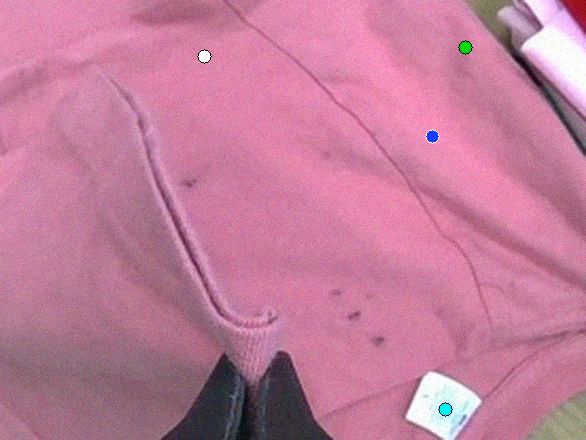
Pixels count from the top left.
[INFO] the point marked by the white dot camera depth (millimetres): 356
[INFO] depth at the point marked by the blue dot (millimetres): 372
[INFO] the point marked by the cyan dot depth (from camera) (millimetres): 370
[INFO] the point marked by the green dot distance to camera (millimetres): 367
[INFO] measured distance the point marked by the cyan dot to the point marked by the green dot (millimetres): 160
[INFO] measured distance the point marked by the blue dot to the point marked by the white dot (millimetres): 105
